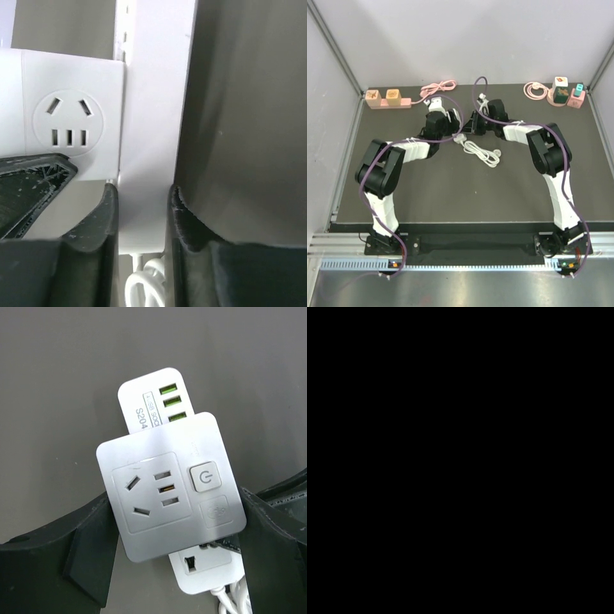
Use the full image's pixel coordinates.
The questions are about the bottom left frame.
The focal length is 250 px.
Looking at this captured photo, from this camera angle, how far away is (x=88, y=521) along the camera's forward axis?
0.096 m

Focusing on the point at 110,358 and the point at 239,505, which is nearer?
the point at 239,505

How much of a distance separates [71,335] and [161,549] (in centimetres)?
21.0

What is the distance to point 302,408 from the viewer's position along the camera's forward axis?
27.8 centimetres

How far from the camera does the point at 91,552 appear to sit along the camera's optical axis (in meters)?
0.098

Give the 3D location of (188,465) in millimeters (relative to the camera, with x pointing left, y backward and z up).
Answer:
(-17, -118, -2)

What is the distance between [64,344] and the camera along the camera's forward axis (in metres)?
0.230

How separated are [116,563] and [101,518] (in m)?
0.101

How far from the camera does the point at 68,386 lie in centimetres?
22.1

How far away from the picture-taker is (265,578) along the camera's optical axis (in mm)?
90

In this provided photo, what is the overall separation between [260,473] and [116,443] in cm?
17.6

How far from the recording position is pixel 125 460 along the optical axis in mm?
120

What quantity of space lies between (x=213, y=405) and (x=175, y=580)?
0.166 meters

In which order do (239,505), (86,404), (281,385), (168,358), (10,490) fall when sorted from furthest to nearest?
(281,385) → (168,358) → (86,404) → (10,490) → (239,505)

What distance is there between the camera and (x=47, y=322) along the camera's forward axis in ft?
0.758

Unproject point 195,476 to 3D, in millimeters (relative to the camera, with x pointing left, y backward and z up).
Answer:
(-20, -116, -7)

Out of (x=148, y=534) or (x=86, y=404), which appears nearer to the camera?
(x=148, y=534)
